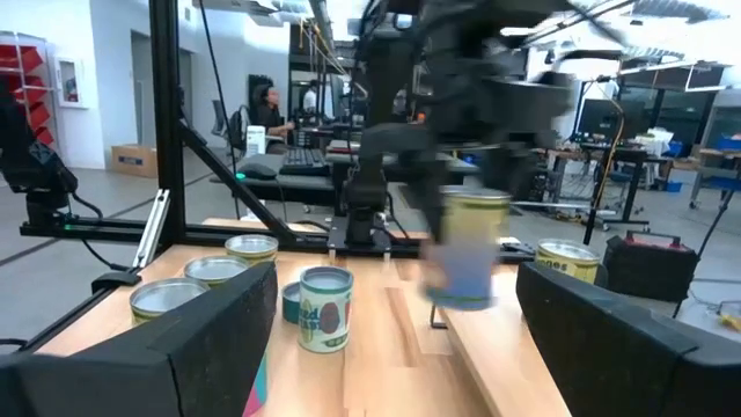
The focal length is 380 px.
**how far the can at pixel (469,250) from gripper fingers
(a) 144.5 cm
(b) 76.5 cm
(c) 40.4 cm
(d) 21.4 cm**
d

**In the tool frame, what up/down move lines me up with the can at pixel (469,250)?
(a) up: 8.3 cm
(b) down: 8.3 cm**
b

